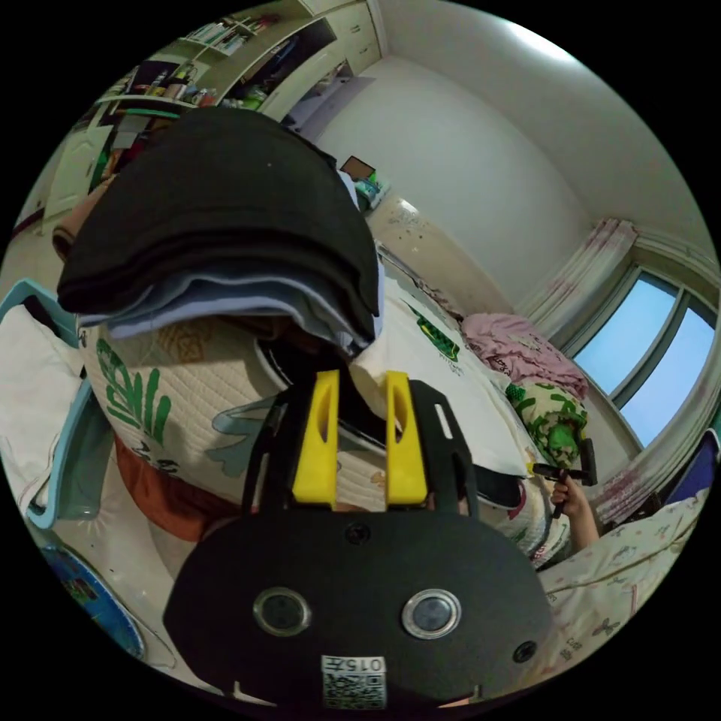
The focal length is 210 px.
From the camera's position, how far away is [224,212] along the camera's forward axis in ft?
0.237

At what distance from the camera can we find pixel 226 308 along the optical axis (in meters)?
0.103

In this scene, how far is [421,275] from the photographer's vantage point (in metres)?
2.597

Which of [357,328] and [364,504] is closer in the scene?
[357,328]

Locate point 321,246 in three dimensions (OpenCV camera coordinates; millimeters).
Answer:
(-22, -67, 103)

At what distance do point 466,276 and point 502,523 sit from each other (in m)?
2.969

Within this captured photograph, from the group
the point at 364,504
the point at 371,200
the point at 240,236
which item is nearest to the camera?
the point at 240,236

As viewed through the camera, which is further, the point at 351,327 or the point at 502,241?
the point at 502,241

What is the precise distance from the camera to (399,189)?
2.136 metres

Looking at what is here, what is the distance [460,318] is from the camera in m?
2.203

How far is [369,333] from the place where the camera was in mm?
192

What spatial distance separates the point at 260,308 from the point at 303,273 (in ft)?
0.119

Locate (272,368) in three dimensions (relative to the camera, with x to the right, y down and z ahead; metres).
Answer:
(-0.081, 0.000, 0.179)

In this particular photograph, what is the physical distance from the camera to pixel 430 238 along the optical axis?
7.848 feet

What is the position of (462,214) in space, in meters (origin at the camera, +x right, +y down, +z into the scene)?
(1.333, -2.049, 2.179)

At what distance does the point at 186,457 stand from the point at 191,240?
0.240 metres

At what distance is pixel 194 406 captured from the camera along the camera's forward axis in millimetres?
180

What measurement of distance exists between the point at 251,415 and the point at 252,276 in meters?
0.152

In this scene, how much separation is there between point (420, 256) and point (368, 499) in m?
2.898

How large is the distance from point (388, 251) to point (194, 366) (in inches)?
108.40

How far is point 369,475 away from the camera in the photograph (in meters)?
0.235

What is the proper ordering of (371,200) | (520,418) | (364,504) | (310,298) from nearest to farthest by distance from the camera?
(310,298)
(364,504)
(520,418)
(371,200)
